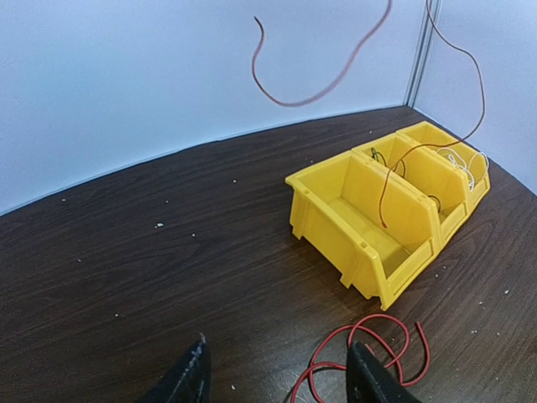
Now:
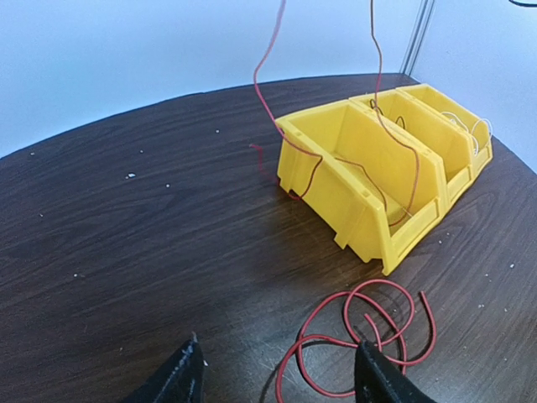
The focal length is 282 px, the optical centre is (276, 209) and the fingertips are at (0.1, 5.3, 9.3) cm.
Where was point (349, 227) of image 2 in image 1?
[352, 269]
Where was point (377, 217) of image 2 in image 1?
[373, 264]
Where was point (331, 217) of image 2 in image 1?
[336, 261]
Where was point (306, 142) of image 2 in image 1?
[313, 199]
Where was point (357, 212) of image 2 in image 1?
[357, 259]
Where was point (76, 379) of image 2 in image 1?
[121, 401]
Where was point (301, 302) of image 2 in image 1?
[312, 335]
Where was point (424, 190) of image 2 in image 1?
[421, 231]
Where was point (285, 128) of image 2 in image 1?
[295, 186]
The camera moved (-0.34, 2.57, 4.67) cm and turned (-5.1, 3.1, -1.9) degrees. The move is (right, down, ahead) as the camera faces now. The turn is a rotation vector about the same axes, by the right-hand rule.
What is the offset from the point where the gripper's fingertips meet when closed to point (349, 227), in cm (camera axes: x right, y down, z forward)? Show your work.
Match in image 1: (352, 269)
Lens distortion: too large to triangulate
Estimated depth ~ 25.0 cm
Right of the camera = (x - centre x) * depth / focal length = (349 - 276) * 25.0 / 282 = 6.5 cm
Down from the camera = (y - centre y) * depth / focal length = (227 - 209) * 25.0 / 282 = 1.6 cm
From the fingertips = (right, down, depth) - fingertips = (6.5, 1.6, 25.0) - (0.1, 5.3, 9.3) = (6.4, -3.7, 15.7) cm
Would closing now pinch that exact spot? no
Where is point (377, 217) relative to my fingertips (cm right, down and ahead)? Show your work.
Match in image 1: (373, 264)
Lens distortion: too large to triangulate
Estimated depth ~ 21.4 cm
Right of the camera ~ 8.0 cm
Down from the camera ~ 0.6 cm
From the fingertips = (right, down, depth) - fingertips = (8.0, 0.6, 21.4) - (0.1, 5.3, 9.3) = (7.9, -4.7, 12.1) cm
Would closing now pinch that exact spot? no
